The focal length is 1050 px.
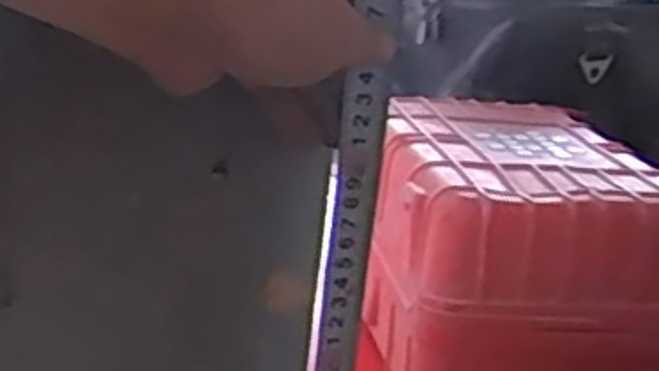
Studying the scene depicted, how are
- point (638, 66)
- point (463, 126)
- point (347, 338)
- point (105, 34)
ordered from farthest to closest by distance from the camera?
point (638, 66) > point (463, 126) > point (347, 338) > point (105, 34)

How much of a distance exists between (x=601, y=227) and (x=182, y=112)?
43.5cm

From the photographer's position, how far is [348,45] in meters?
0.442

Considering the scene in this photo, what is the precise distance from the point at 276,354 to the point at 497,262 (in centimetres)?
31.5

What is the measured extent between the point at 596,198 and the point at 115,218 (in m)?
0.451

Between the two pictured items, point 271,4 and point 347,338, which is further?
point 347,338

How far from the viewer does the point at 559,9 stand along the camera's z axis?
1267 mm

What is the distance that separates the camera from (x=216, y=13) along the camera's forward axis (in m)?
0.395

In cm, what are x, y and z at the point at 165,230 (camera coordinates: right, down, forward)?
(-8.0, 2.2, 50.8)

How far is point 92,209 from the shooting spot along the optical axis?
0.494 m

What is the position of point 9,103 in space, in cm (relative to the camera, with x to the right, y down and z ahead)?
(-14.3, -3.7, 46.1)

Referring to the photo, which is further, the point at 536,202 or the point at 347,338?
the point at 536,202

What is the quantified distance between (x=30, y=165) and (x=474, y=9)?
0.882 metres

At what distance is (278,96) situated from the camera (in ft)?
1.590

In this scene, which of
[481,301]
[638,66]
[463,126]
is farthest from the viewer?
[638,66]

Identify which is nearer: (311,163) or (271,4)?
(271,4)

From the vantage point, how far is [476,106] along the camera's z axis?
1089mm

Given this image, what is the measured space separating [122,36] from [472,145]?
584 millimetres

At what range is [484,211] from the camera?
81.5 centimetres

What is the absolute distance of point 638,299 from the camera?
0.833 metres

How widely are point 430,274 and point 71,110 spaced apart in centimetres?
42.0

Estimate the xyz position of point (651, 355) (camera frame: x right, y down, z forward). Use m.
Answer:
(0.246, 0.131, 0.845)

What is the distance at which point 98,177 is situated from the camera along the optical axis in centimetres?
48.9
